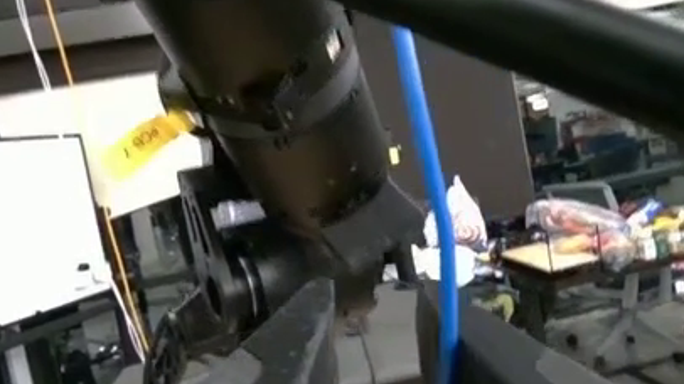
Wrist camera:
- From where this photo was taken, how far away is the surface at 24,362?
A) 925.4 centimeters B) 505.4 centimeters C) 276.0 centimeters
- C)
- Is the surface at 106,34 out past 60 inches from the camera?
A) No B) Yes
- B)
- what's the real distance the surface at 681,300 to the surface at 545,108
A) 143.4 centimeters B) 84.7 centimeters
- A)
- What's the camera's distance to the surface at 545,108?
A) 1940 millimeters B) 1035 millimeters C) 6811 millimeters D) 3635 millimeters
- D)
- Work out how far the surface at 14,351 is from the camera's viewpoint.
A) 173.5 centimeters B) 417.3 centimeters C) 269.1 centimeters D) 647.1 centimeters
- C)
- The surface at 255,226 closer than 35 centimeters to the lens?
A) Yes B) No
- A)
